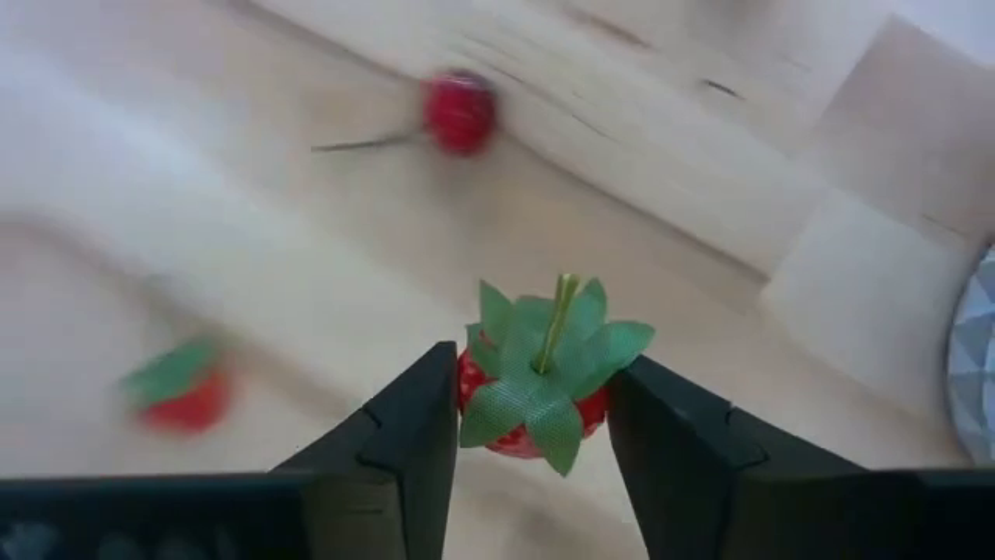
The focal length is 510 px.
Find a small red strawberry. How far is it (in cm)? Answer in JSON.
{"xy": [535, 388], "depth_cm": 9.5}
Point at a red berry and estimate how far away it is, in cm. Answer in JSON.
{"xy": [460, 108], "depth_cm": 13.3}
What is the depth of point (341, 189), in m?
0.16
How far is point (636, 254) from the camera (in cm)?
15.0
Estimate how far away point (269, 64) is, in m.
0.15
